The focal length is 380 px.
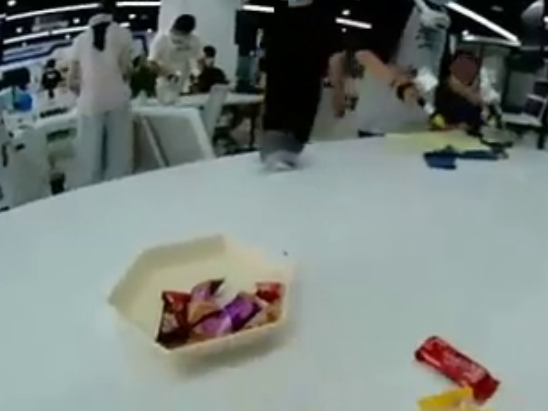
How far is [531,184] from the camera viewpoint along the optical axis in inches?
35.20

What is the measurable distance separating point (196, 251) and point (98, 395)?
0.23 metres

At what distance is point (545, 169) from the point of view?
107.9 cm

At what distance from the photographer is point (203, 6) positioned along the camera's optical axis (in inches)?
203.35

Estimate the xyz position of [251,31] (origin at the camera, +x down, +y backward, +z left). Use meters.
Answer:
(-1.823, -3.708, 0.331)

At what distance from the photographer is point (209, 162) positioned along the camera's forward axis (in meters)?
1.04

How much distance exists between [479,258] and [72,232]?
696 mm

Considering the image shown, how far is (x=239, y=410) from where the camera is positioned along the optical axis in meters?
0.28

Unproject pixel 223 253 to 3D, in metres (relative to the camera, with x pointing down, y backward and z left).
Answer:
(0.061, -0.492, 0.068)

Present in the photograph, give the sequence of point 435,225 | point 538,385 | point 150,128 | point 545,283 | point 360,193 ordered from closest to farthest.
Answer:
point 538,385 < point 545,283 < point 435,225 < point 360,193 < point 150,128

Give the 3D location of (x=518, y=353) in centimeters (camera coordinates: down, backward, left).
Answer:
(15.2, -30.3, -24.2)

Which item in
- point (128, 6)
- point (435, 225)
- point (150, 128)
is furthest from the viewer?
point (128, 6)

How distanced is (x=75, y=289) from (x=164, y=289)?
143 millimetres

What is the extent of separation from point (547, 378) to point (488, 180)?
770 millimetres

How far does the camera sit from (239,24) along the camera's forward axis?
11.554ft

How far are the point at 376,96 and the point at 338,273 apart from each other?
1.17 m

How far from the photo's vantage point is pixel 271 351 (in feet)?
1.13

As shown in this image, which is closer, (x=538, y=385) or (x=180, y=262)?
(x=538, y=385)

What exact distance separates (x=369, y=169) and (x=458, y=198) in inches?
10.28

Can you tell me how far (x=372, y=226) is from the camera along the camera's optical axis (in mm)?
613

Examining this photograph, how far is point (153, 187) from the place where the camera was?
83.9 centimetres

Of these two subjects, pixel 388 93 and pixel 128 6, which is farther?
pixel 128 6
